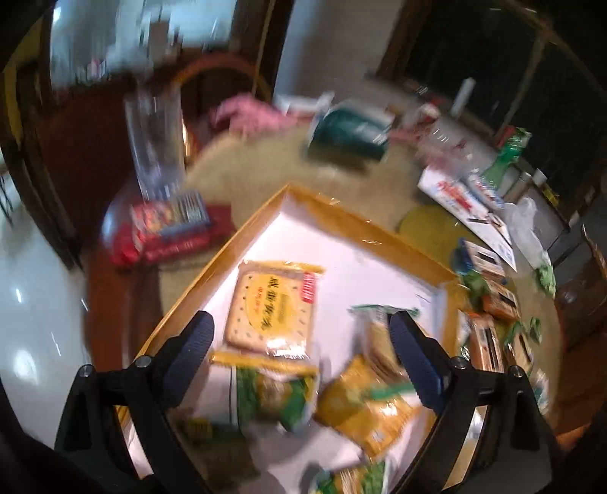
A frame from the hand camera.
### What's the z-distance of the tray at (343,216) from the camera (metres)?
about 0.247 m

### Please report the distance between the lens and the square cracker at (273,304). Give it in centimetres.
about 18.2 cm

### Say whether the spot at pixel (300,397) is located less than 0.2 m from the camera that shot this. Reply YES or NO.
YES

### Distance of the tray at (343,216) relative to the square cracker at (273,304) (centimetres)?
about 12.3 cm

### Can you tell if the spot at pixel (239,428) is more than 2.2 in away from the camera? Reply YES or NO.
YES

